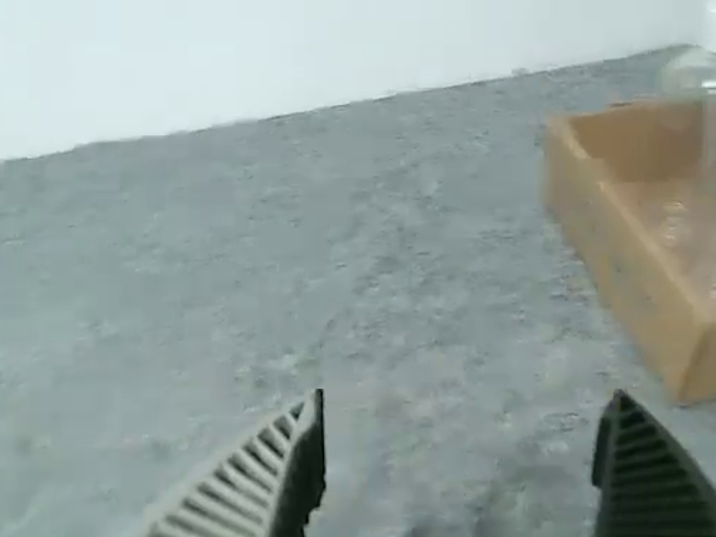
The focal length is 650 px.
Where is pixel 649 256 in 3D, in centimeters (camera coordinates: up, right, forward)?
(0.4, 10.6, 23.2)

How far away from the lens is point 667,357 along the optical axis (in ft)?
0.762

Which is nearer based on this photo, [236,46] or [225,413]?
[225,413]

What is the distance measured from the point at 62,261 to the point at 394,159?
174 mm

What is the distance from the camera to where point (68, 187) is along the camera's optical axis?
37.0cm

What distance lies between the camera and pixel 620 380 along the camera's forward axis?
244 millimetres

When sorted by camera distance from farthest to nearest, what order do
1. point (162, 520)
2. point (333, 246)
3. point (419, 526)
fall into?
1. point (333, 246)
2. point (419, 526)
3. point (162, 520)

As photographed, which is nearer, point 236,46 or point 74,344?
point 74,344

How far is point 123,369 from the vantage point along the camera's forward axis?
277 mm

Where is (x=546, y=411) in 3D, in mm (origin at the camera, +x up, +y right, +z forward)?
(-54, 71, 241)

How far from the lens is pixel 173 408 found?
0.856 feet

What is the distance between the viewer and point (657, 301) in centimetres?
23.2

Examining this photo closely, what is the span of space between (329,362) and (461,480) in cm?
7.3

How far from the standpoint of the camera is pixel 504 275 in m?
0.284

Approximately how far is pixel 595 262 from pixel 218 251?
6.91 inches

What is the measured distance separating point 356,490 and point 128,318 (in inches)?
5.32

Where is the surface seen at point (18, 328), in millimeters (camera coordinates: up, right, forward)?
(-27, -152, 301)

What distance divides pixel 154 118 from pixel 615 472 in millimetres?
405

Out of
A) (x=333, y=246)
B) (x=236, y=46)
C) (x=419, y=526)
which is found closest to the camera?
(x=419, y=526)

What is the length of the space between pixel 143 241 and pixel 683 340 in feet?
0.817

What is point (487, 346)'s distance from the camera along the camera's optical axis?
261mm

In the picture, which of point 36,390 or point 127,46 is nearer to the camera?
point 36,390

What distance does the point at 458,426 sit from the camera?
0.241m
